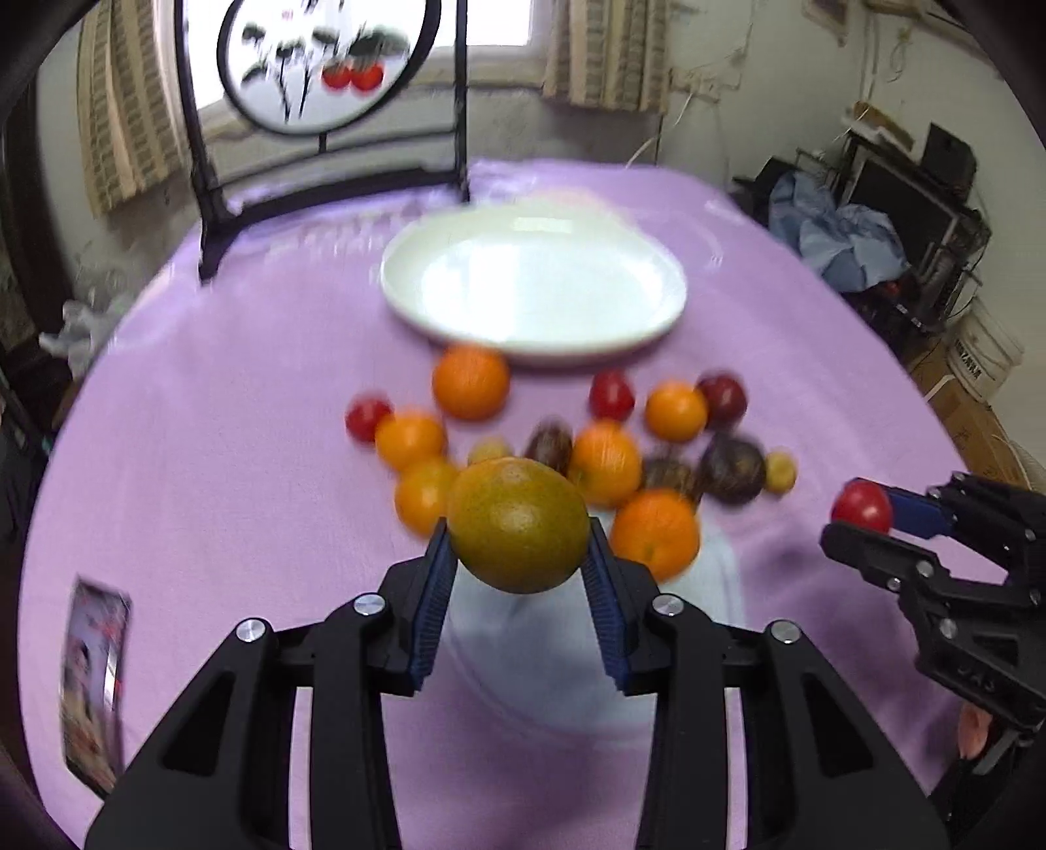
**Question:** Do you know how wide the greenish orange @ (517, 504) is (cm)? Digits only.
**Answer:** 3.7

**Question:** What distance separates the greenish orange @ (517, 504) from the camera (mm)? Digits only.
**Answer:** 96

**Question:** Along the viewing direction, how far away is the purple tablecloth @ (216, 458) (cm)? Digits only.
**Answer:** 21.4

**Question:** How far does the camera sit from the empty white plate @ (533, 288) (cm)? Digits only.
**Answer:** 32.7

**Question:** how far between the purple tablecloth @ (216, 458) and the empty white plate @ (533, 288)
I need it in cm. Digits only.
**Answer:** 28.0

